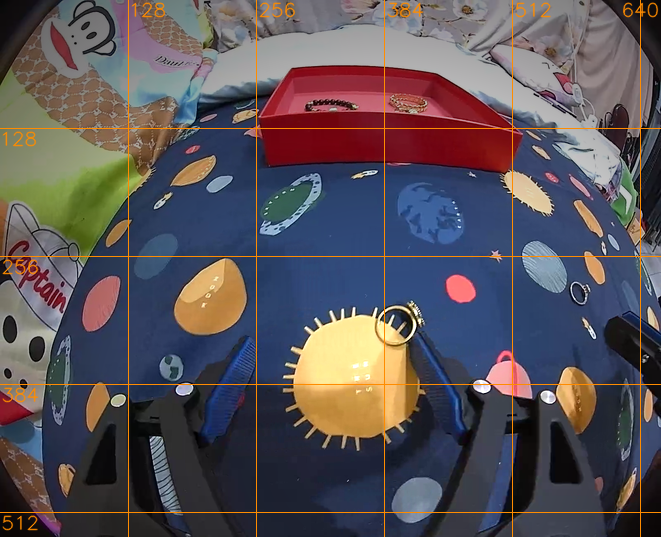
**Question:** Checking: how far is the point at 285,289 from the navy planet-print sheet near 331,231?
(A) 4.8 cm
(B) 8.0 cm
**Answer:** (A) 4.8 cm

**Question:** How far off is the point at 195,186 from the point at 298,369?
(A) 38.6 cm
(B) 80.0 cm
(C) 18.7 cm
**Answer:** (C) 18.7 cm

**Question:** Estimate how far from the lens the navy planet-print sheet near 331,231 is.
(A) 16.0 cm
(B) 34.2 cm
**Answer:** (A) 16.0 cm

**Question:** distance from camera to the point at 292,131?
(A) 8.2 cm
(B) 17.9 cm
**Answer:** (B) 17.9 cm

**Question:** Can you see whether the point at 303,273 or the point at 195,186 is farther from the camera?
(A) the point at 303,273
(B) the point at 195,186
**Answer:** (B) the point at 195,186

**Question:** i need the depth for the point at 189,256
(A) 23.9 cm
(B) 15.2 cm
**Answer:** (B) 15.2 cm

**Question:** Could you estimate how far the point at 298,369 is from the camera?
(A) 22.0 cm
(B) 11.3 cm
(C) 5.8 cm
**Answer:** (B) 11.3 cm

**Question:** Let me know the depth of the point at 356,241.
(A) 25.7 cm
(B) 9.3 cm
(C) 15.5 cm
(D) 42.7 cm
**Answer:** (C) 15.5 cm

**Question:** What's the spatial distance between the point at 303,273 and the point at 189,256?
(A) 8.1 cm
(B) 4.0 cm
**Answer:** (A) 8.1 cm

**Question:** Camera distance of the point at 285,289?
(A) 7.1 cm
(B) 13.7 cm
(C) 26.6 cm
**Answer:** (B) 13.7 cm

